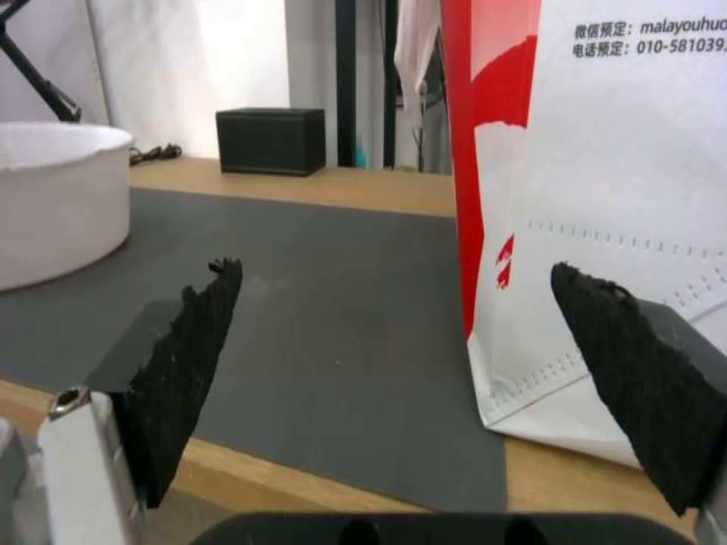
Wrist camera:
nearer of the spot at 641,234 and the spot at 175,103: spot at 641,234
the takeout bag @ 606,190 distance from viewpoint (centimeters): 17
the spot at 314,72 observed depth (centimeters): 95
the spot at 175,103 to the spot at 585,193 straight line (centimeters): 100
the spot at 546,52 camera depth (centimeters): 17
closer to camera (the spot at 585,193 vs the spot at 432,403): spot at 585,193
